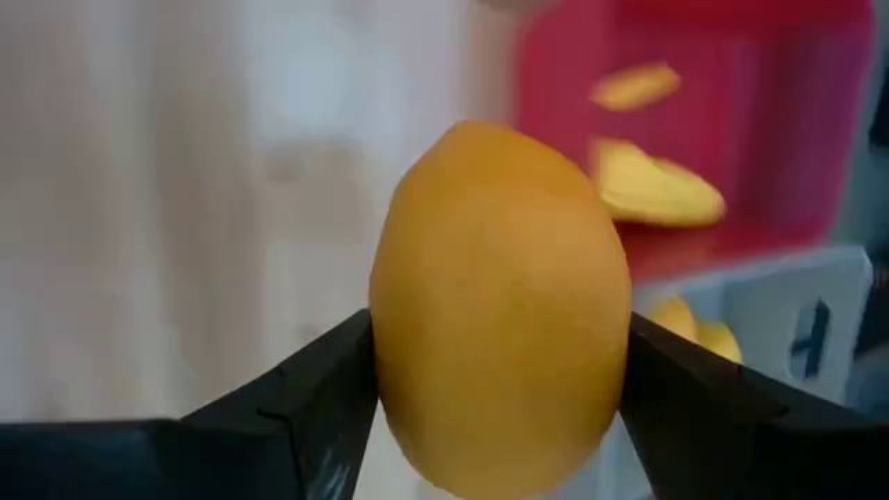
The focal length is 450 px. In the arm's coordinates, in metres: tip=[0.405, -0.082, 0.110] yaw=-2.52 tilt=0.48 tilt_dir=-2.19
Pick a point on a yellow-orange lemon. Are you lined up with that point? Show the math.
Yellow-orange lemon: at (500, 306)
Spot straight below the gripper: (494, 329)
Offset right in the picture ≈ -0.014 m
Offset up in the picture ≈ 0.016 m
Picture right, in the arm's axes = (cos(yaw), sin(yaw)) = (cos(-2.52), sin(-2.52)) = (-0.813, -0.582)
Picture up, in the arm's axes = (-sin(yaw), cos(yaw)) = (0.582, -0.813)
Move = offset right * picture right + offset up * picture up = -0.014 * (-0.813, -0.582) + 0.016 * (0.582, -0.813) = (0.021, -0.005) m
Goal = tip + move = (0.405, -0.082) + (0.021, -0.005) = (0.426, -0.087) m
Distance to move = sqrt(0.021^2 + (-0.005)^2) = 0.022 m
Lined up (within 0.02 m)? 0.022 >= 0.02, so no
